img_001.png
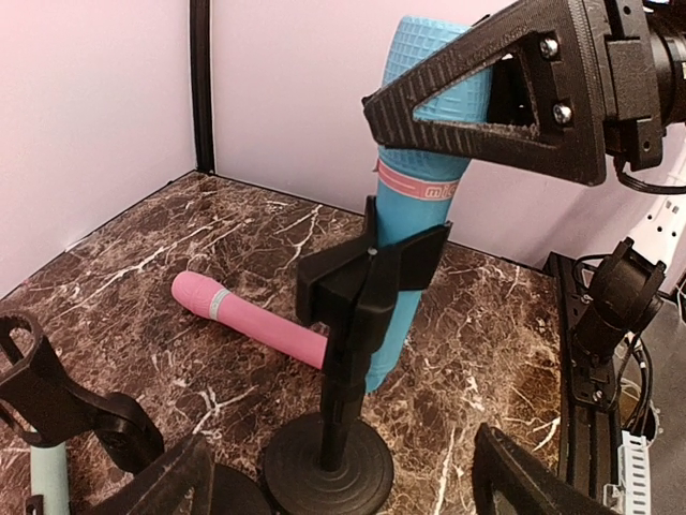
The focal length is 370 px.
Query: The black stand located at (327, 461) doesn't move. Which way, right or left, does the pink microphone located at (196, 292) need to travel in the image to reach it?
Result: Right
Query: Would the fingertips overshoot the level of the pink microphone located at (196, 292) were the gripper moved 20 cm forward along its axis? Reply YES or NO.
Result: NO
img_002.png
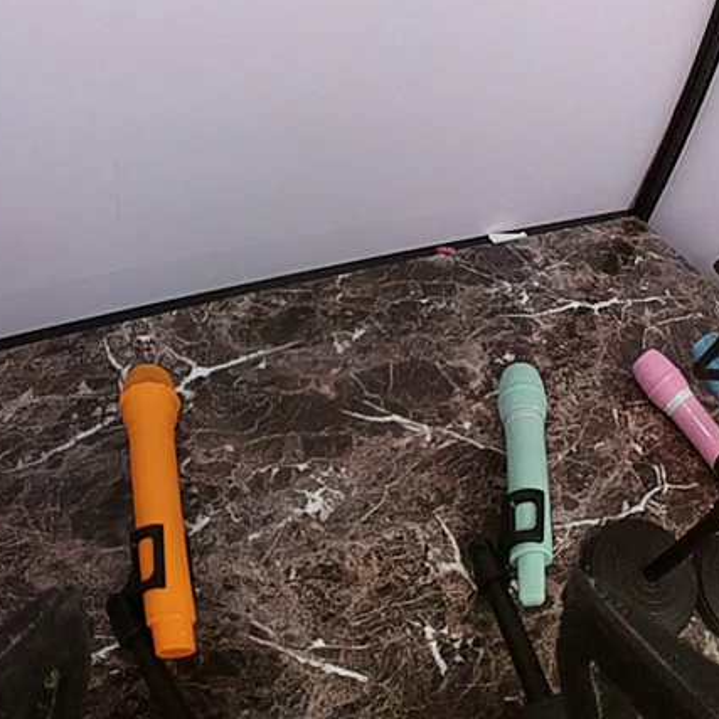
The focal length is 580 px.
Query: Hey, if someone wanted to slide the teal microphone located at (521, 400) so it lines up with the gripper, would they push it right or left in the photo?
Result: Left
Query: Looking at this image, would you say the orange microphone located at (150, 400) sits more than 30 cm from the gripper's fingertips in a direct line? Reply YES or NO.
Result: YES
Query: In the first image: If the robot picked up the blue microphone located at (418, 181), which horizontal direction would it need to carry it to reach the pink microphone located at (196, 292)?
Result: Left
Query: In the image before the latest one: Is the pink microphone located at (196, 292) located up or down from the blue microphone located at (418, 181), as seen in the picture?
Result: Down
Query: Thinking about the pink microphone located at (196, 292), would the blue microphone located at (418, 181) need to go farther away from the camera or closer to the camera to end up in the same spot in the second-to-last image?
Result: Farther
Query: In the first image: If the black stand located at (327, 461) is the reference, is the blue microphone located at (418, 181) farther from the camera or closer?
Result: Closer
